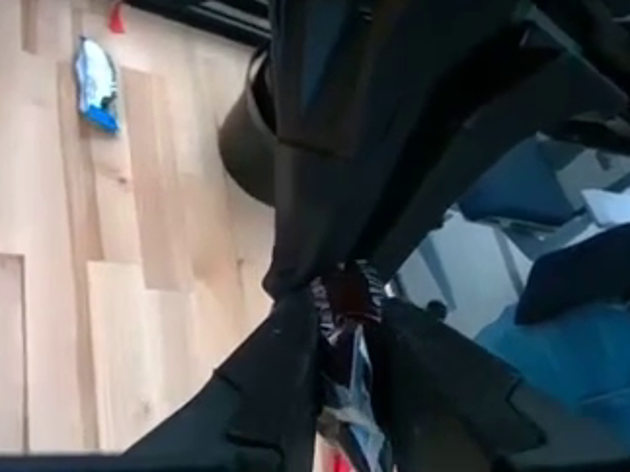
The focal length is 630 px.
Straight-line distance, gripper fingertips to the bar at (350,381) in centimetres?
1.8 centimetres.

